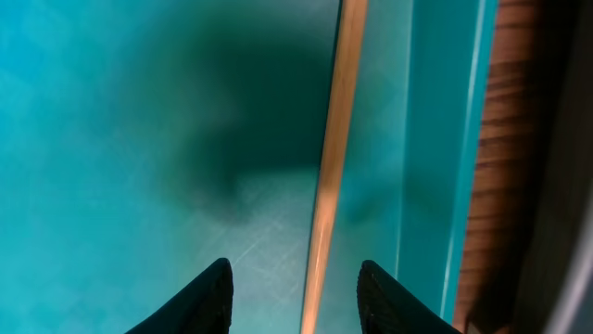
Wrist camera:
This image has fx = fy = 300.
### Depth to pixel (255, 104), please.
9.9 centimetres

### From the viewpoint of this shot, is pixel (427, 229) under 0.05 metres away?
no

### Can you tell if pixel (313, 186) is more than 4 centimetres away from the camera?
yes

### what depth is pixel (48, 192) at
10.7 centimetres

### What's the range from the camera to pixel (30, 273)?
11.8 centimetres

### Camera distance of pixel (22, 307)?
12.3 centimetres

